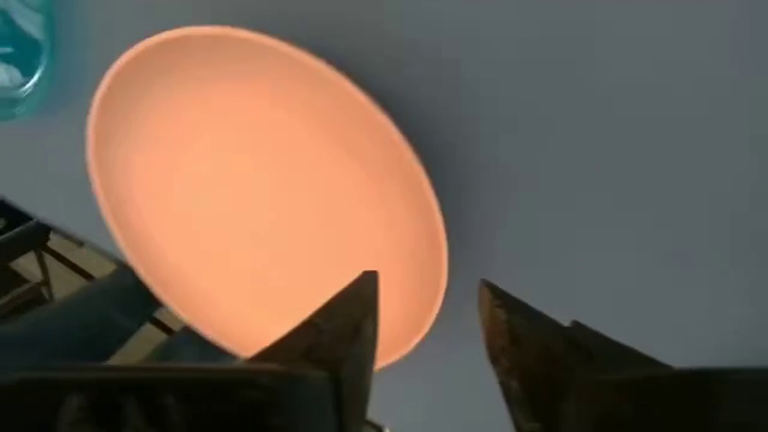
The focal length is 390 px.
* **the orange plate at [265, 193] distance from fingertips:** 13.1 cm
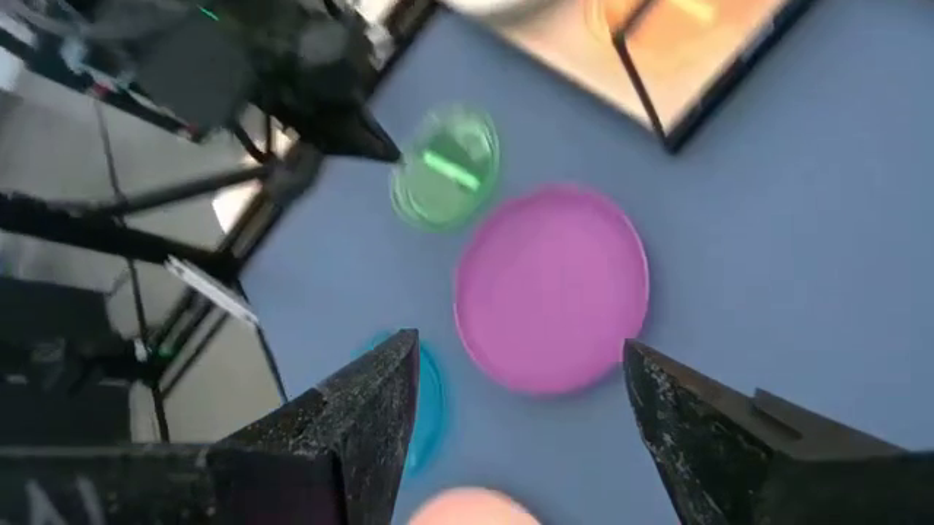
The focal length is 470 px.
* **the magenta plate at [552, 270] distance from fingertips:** 35.5 cm
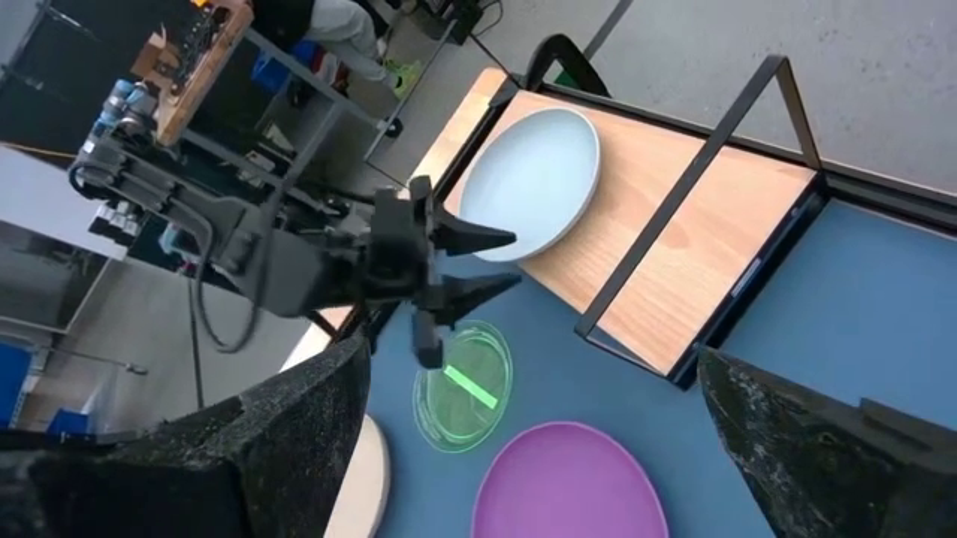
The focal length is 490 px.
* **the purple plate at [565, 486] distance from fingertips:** 38.3 cm
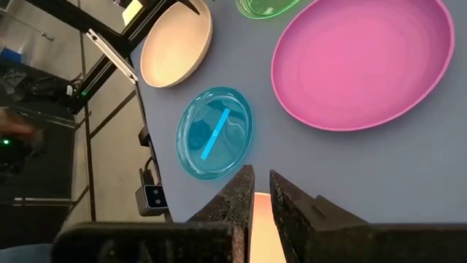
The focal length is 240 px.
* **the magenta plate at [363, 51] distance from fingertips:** 26.2 cm
